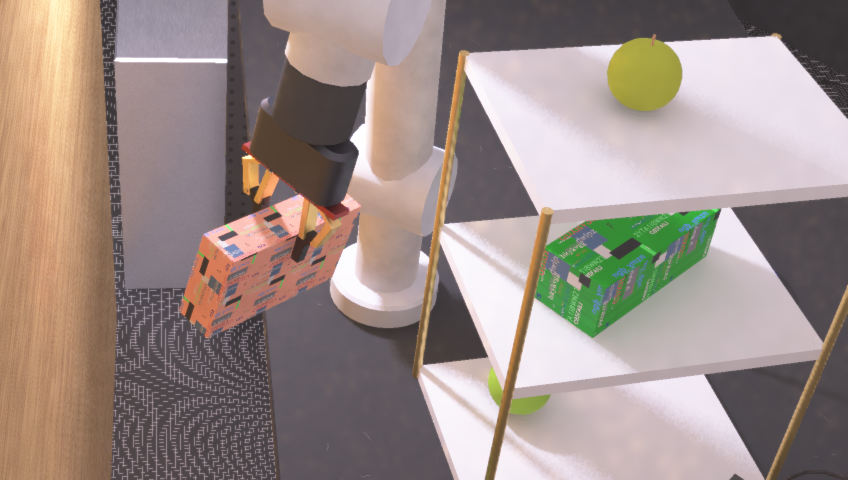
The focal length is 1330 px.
Looking at the box seen at (x=258, y=265) and point (x=511, y=429), the one further back is point (x=511, y=429).
The depth at point (x=715, y=76) is 1.3m.
The nearer to the camera, of point (x=568, y=259) and point (x=526, y=202), is point (x=568, y=259).
The picture puts point (x=774, y=465) at a depth of 1.4m.
From the lens, point (x=54, y=198) is about 1.3m away.
From the lens, point (x=681, y=458) is about 1.4m away.
